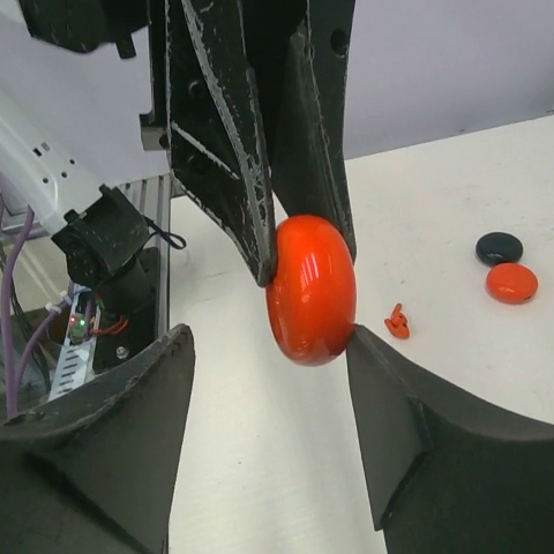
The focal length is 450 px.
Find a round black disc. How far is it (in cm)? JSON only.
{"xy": [498, 248], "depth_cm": 50.0}
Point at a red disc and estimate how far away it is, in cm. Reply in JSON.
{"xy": [311, 294], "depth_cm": 12.9}
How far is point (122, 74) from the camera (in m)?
0.656
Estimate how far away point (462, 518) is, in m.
0.063
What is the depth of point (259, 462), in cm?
38.4
